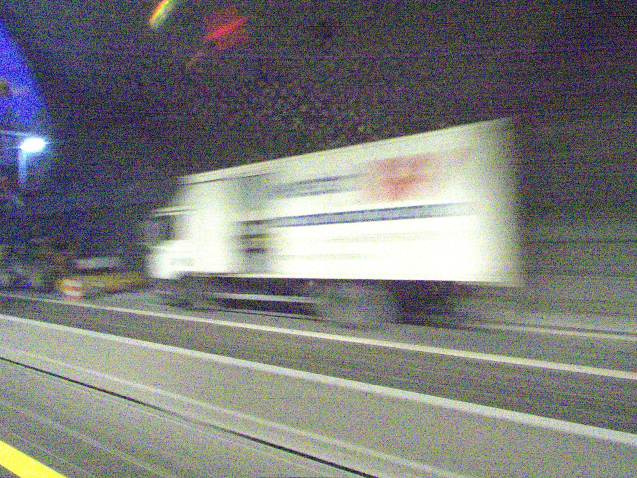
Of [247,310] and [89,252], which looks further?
[89,252]

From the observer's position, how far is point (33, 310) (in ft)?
29.6

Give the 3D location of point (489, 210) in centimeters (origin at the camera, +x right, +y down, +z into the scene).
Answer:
(261, -41, 614)

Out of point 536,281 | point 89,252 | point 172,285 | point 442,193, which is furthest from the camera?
point 89,252

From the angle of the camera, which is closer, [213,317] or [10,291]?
[213,317]

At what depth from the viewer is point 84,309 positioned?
9261 mm

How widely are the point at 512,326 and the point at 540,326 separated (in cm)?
45

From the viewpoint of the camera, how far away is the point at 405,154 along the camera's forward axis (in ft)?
20.8

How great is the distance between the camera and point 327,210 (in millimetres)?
7101

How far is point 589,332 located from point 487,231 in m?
2.83

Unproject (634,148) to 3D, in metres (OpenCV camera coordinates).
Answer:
(5.93, -1.64, 7.71)

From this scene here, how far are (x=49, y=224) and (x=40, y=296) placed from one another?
4.34m

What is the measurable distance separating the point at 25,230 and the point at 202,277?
372 inches

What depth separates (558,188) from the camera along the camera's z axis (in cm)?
846

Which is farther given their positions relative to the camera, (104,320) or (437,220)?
(104,320)

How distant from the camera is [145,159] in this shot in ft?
44.9

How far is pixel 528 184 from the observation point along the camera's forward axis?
8.73 metres

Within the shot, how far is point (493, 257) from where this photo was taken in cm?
615

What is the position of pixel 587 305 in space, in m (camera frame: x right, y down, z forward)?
(5.32, 1.27, 8.02)

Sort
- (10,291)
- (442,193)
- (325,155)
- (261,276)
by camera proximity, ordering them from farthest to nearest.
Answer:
(10,291), (261,276), (325,155), (442,193)

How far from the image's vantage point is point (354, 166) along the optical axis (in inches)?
266

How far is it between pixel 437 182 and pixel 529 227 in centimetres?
388

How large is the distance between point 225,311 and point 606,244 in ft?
26.6
